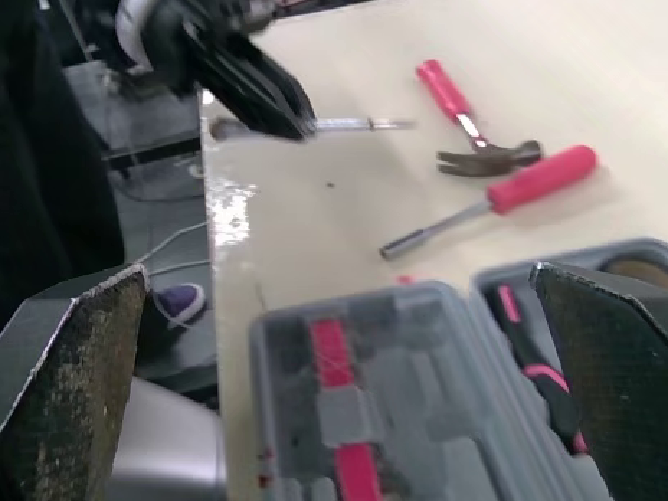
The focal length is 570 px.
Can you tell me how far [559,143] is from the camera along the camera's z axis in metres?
0.448

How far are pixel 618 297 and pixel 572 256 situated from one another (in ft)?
0.883

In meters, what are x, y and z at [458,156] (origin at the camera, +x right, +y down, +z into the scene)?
(0.090, -0.069, 0.421)

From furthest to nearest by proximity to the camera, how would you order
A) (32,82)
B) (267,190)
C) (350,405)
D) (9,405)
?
(32,82)
(267,190)
(350,405)
(9,405)

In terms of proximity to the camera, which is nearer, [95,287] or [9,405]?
[9,405]

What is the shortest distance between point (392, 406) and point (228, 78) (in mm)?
192

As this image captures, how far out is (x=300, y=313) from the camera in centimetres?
32.1

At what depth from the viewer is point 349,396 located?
0.278 metres

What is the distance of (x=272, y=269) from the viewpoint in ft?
1.241

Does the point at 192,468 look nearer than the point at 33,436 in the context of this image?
No

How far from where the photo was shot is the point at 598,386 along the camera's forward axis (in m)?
0.085

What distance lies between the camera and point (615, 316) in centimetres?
8.0

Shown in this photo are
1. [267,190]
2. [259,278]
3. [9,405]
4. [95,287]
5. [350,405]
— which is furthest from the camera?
[267,190]

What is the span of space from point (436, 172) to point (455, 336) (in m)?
0.173

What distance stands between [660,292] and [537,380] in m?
0.211

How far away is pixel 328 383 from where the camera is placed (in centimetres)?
28.7

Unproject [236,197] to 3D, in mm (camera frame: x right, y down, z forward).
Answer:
(-79, -41, 445)

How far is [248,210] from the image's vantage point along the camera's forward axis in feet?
1.412

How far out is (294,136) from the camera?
0.309 m

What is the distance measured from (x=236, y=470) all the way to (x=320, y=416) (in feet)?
0.164

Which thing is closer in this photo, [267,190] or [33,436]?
[33,436]

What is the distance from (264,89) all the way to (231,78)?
1.9 cm

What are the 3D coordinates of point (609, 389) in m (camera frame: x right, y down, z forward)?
(0.039, 0.020, 0.082)
